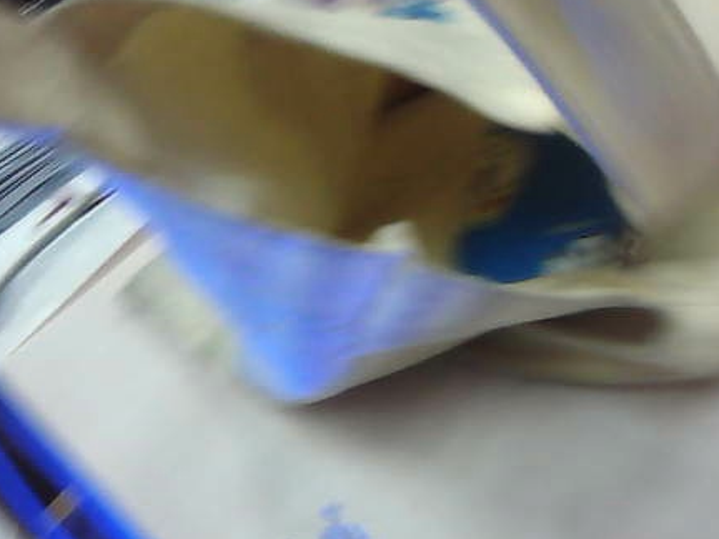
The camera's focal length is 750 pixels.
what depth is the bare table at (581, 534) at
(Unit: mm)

approx. 218 millimeters

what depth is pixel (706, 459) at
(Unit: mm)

approx. 214 millimeters

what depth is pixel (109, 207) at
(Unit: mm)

approx. 594 millimeters

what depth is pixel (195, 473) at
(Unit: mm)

approx. 325 millimeters

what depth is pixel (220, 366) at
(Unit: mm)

approx. 374 millimeters

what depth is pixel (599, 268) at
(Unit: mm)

approx. 280 millimeters

